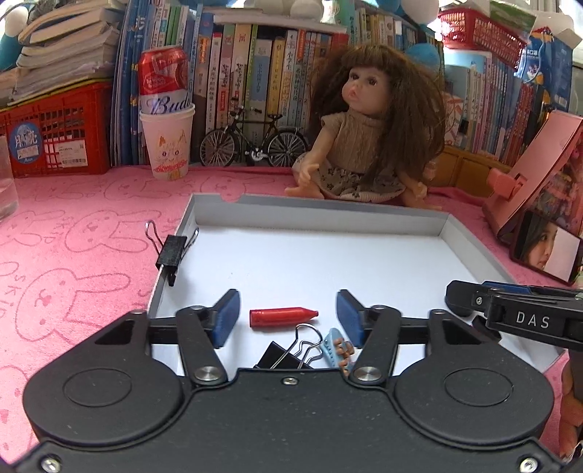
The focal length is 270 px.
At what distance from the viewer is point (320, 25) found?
0.330 m

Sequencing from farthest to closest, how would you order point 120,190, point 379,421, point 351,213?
1. point 120,190
2. point 351,213
3. point 379,421

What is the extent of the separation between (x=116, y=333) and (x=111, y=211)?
0.242 meters

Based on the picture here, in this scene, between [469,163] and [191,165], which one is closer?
[191,165]

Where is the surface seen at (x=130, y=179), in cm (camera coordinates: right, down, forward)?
(-22.7, -7.1, 33.6)

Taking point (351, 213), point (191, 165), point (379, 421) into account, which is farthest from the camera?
point (191, 165)

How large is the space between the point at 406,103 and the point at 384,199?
5.29 inches

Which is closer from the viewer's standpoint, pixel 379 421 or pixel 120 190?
pixel 379 421

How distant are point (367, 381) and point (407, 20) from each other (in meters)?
0.569

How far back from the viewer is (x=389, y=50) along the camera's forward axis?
261 millimetres

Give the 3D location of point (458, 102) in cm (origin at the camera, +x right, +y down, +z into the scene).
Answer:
(31.1, -23.5, 39.2)

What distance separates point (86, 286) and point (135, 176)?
0.227 meters

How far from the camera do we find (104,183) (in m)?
0.320

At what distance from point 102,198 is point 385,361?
1.152ft

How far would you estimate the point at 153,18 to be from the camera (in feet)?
0.863

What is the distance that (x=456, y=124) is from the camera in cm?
41.4

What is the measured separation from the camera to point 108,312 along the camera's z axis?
154mm

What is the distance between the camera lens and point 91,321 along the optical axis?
144 millimetres

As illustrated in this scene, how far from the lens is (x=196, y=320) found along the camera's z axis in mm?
90

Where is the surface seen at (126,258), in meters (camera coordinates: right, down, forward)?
(-0.141, 0.025, 0.205)

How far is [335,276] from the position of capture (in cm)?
22.5

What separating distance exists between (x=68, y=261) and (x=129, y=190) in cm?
14.9

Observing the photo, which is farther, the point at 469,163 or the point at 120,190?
the point at 469,163
